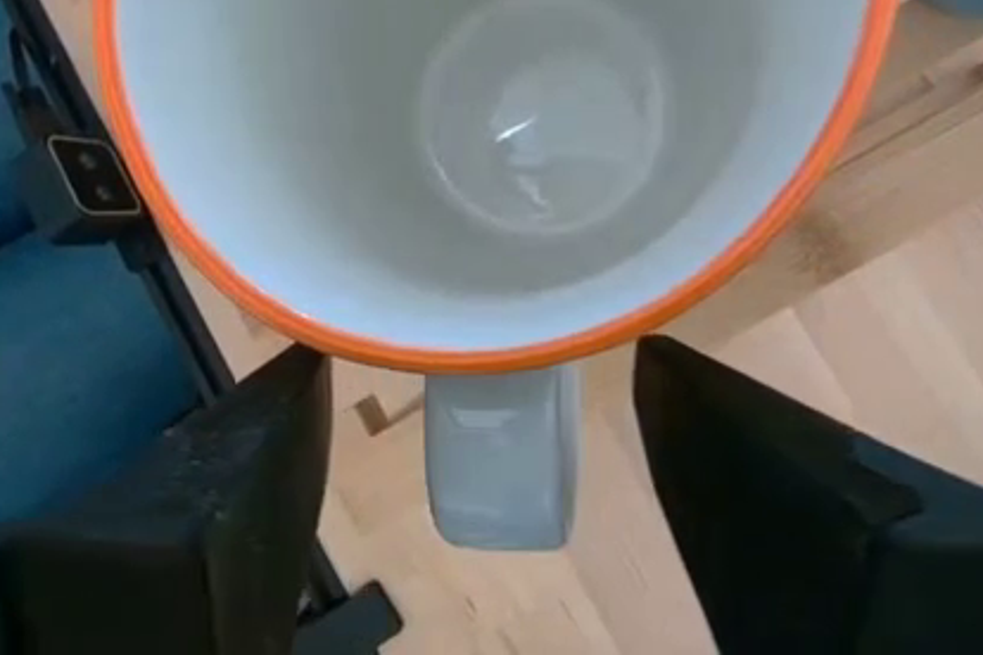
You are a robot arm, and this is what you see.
camera view, up or down, to get the fingers pointed at the orange lip
1. down
2. up
Answer:
2
Can you confirm the orange lip lies to the right of the end effector?
1. No
2. Yes
Answer:
1
So how far away from us is the orange lip in this picture?
1. 28 cm
2. 15 cm
3. 8 cm
4. 4 cm
Answer:
3
If I'm looking through this camera, how far away is the white handle near 502,418?
1. 9 cm
2. 19 cm
Answer:
1
